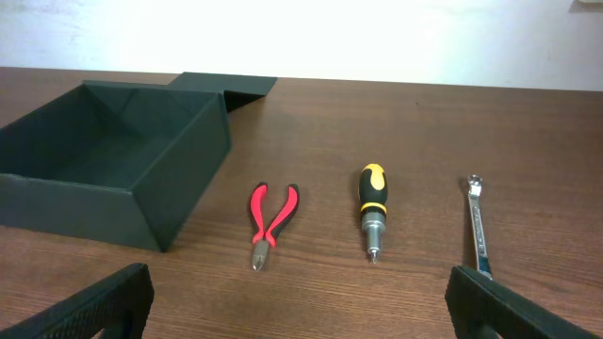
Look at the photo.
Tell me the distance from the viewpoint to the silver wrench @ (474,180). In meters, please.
About 0.349 meters
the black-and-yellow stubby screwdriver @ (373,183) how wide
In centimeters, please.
About 2.4 centimeters
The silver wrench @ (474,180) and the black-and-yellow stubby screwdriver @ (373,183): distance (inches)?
About 5.1 inches
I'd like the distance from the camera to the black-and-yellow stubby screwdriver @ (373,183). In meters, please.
About 0.317 meters
